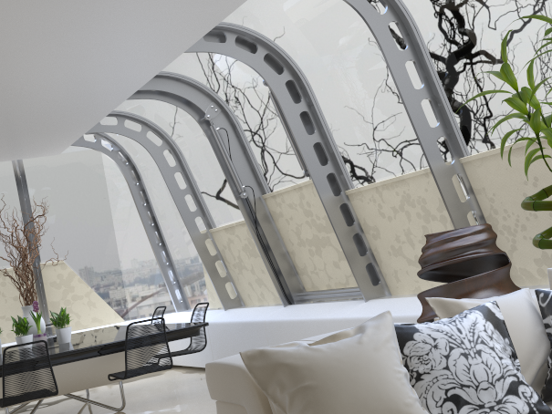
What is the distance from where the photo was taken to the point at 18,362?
6398 millimetres

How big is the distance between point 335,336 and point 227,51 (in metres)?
4.36

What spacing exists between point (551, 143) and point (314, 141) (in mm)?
5529

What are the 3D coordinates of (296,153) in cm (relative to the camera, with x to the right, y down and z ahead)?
(19, -47, 722)

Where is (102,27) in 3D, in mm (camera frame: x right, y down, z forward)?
(-1121, -1158, 5365)

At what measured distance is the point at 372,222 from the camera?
279 inches

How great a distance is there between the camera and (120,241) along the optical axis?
37.3 feet

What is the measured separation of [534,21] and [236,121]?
4.00 metres

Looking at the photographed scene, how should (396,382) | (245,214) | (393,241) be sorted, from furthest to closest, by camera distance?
1. (245,214)
2. (393,241)
3. (396,382)

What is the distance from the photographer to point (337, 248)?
773cm

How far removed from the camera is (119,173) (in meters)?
11.2

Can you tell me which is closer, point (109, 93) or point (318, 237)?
point (109, 93)

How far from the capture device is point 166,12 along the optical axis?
5.26 m

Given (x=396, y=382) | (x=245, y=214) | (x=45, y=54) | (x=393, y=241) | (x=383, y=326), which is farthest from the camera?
(x=245, y=214)

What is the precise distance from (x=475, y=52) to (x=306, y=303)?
12.3 ft

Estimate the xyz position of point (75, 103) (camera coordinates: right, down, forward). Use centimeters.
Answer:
(-178, -92, 733)

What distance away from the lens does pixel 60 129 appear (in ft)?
27.3

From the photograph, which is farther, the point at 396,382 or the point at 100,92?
the point at 100,92

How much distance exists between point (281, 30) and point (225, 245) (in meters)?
3.55

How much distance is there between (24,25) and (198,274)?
20.5ft

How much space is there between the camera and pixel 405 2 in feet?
18.9

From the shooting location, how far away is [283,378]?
2826 millimetres

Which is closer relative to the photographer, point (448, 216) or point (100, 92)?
point (448, 216)
